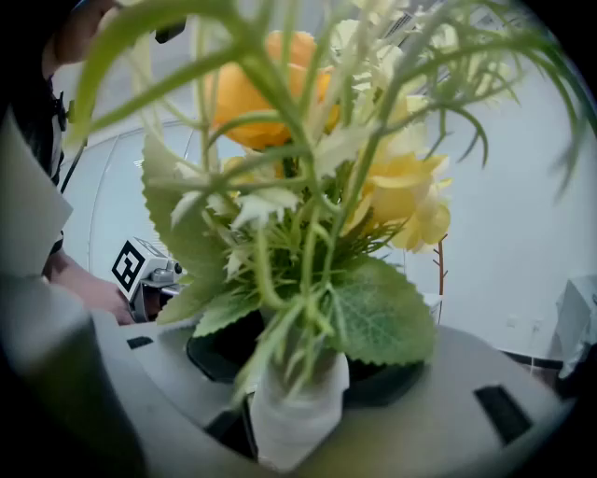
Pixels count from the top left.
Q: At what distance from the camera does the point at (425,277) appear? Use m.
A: Depth: 1.316 m.
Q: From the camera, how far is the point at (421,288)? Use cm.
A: Maybe 135.2 cm.
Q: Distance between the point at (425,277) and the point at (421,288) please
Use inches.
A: Around 5.6 in.
